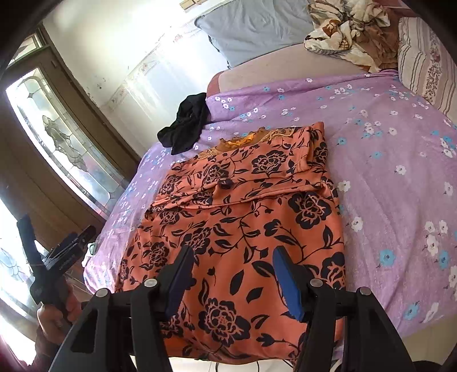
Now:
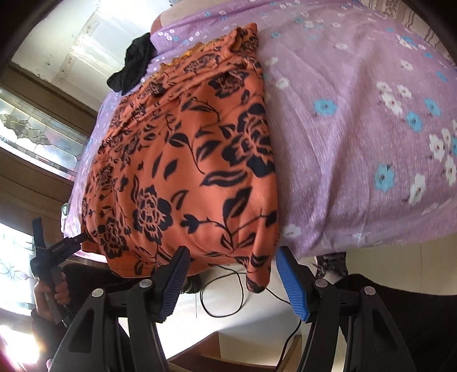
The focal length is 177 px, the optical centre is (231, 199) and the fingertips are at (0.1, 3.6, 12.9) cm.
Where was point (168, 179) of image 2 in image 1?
[250, 303]
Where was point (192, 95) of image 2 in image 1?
[272, 214]
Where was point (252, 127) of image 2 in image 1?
[335, 277]
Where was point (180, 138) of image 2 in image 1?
[266, 267]
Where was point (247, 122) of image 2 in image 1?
[331, 271]
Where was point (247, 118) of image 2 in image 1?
[331, 267]
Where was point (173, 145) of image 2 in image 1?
[257, 271]
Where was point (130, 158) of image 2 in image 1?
[198, 258]
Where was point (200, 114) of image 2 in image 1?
[287, 248]
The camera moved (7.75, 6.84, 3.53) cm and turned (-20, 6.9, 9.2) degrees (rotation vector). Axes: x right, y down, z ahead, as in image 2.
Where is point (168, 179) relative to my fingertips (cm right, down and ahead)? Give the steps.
In image 1: (250, 303)
Lens distortion: too large to triangulate
Depth ≈ 17.4 cm
Right of the camera ≈ -6.5 cm
Down from the camera ≈ -2.1 cm
Offset = (right, down, depth) − fingertips = (-6.5, -2.1, 17.4) − (0.1, 3.6, 12.9) = (-6.6, -5.7, 4.5) cm
Between the fingers? no
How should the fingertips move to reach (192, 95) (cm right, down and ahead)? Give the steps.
In image 1: (272, 214)
Lens distortion: too large to triangulate
Depth ≈ 20.0 cm
Right of the camera ≈ -5.2 cm
Down from the camera ≈ -13.7 cm
Offset = (right, down, depth) − fingertips = (-5.2, -13.7, 20.0) − (0.1, 3.6, 12.9) = (-5.3, -17.3, 7.1) cm
Between the fingers? no
